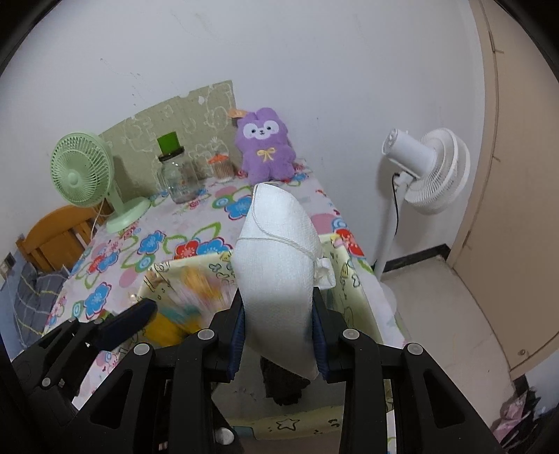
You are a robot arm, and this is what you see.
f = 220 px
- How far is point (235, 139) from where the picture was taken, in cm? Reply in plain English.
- Point (235, 139) lies at roughly 52.5 centimeters from the camera.
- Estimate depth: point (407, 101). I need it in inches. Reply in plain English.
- The distance from the camera to point (407, 101) is 20.8 inches.
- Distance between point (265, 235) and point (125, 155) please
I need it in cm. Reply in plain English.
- The distance separating point (265, 235) and point (125, 155) is roughly 70.6 centimeters.
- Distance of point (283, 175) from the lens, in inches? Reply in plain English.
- The camera sees point (283, 175) at a depth of 20.1 inches.
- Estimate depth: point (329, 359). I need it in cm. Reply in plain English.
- The distance from the camera to point (329, 359) is 6.9 centimeters.
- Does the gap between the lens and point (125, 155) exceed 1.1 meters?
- no
